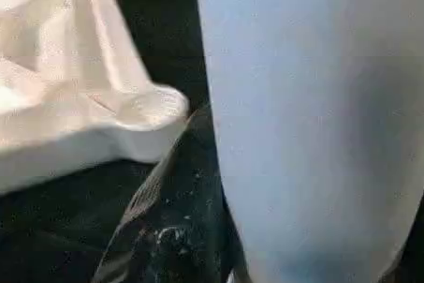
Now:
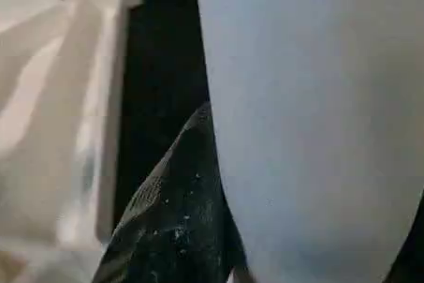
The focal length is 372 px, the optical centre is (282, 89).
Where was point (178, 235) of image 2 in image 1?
on the gripper
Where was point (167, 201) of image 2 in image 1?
on the gripper
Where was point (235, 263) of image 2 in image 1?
on the gripper
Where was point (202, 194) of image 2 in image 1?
on the gripper
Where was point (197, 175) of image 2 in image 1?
on the gripper
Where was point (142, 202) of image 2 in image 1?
on the gripper
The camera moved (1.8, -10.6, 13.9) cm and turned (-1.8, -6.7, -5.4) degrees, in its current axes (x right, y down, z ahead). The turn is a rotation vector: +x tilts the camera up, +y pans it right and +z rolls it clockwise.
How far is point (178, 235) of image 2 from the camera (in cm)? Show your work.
In image 1: it moves with the camera, so can't triangulate
Depth: about 5.7 cm
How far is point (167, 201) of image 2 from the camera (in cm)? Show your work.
In image 1: it moves with the camera, so can't triangulate
Depth: about 6.0 cm
